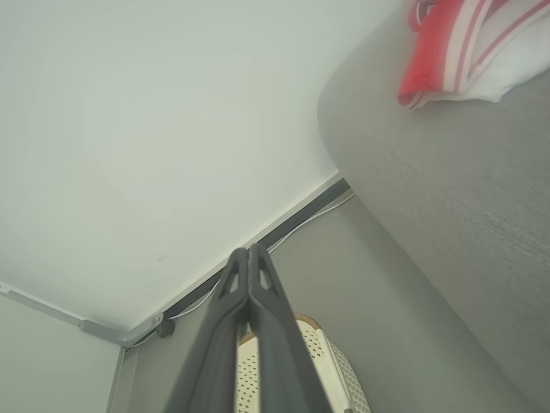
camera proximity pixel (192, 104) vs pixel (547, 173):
pixel (547, 173)
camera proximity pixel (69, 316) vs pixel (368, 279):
pixel (368, 279)
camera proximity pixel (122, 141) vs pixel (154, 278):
pixel (122, 141)
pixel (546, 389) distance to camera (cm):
21.6
